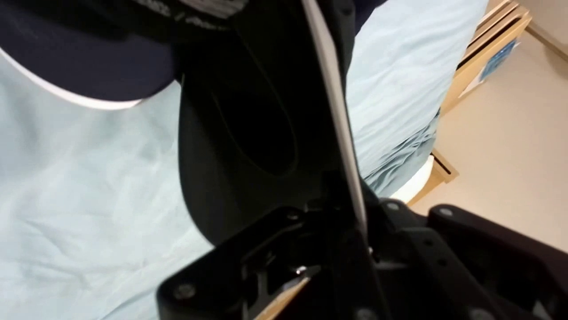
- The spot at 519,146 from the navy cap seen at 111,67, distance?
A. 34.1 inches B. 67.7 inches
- B
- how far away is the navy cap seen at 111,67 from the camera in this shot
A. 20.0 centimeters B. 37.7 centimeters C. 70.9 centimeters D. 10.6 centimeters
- A
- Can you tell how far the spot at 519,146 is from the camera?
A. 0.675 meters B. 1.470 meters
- B
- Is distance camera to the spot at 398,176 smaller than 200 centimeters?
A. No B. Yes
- B
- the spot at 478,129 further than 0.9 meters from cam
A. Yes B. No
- A
